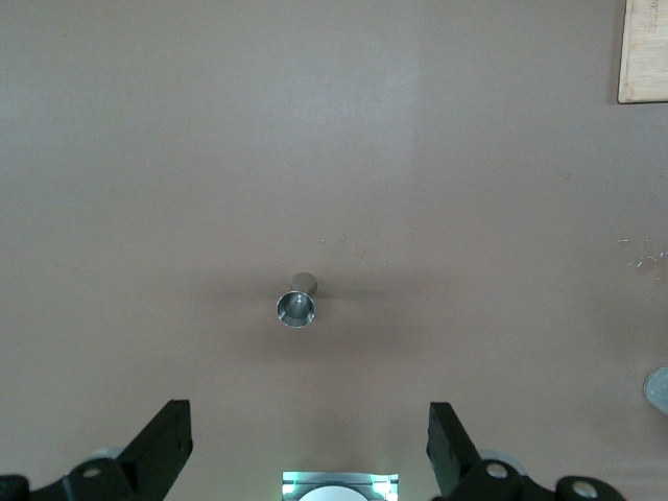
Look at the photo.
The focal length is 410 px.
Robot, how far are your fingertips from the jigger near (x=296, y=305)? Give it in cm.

36.3 cm

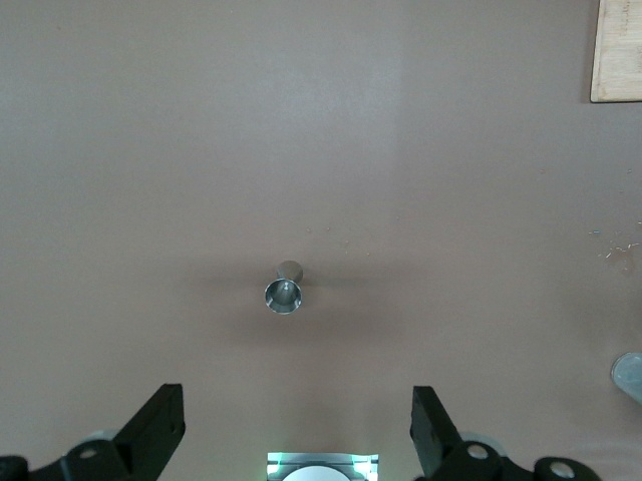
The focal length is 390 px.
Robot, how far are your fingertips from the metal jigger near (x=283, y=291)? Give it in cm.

36.1 cm

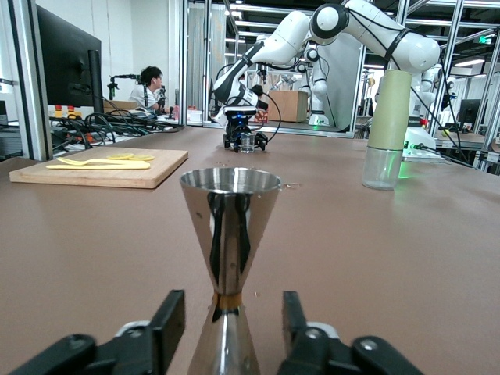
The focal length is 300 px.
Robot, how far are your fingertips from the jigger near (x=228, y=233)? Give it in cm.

6.5 cm

